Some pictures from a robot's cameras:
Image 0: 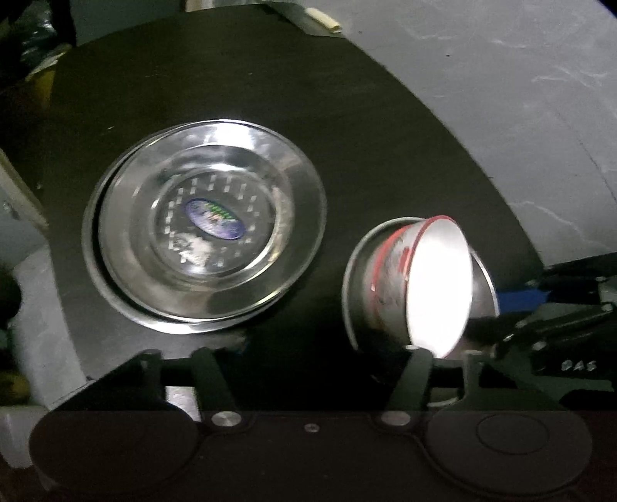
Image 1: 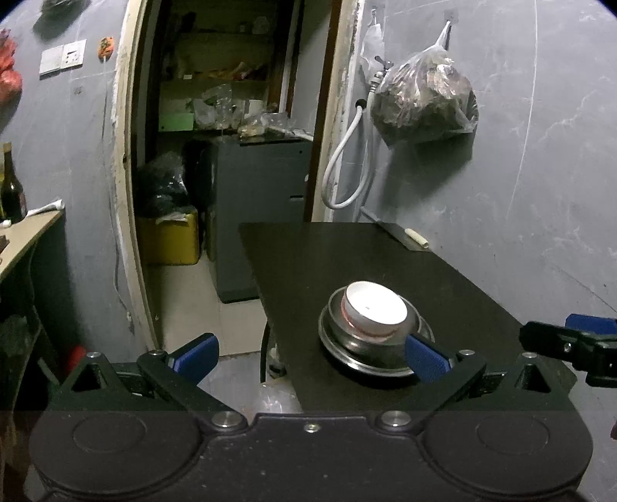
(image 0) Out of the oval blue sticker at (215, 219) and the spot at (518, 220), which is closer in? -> The oval blue sticker at (215, 219).
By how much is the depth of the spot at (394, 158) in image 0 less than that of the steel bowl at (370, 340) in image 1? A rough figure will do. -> 5 centimetres.
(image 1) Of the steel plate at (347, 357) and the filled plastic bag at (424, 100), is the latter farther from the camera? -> Yes.
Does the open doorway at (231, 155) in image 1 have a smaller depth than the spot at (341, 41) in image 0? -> No.
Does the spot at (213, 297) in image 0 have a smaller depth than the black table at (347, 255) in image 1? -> Yes.
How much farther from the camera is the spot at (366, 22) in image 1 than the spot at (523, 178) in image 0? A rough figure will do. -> 44 centimetres.
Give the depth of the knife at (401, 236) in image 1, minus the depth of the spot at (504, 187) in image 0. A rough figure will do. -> 47 centimetres.
